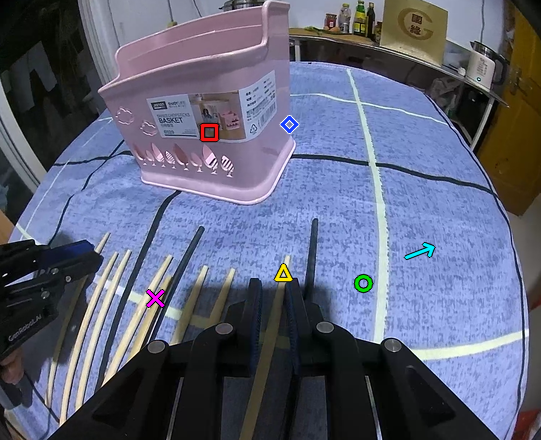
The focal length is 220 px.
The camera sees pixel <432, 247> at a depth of 127 millimeters.
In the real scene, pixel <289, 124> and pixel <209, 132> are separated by 85 millimeters, point to point.
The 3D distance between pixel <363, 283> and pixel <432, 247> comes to 64 millimeters.
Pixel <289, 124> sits 185 millimeters from the camera.
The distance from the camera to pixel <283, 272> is 130 millimeters.
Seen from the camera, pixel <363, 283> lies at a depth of 121 millimeters.
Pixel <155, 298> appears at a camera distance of 125 millimeters.
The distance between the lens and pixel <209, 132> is 128 millimeters.
